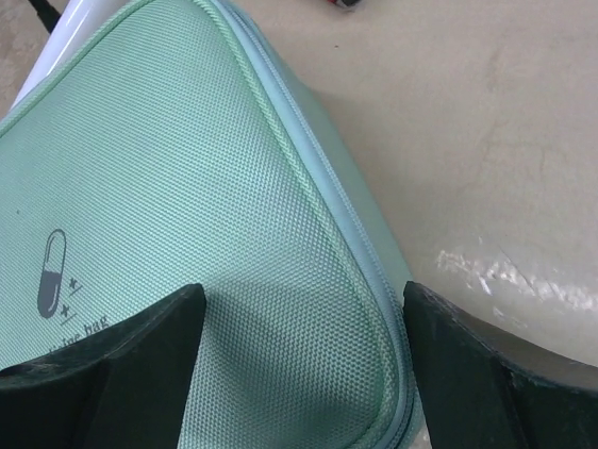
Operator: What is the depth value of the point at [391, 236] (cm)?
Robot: 22.3cm
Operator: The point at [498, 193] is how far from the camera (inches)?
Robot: 8.4in
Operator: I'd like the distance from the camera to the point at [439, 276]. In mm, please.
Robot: 217mm
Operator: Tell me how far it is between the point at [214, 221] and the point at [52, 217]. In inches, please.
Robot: 3.6in
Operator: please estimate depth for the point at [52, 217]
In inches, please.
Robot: 7.7in
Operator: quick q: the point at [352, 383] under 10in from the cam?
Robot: yes
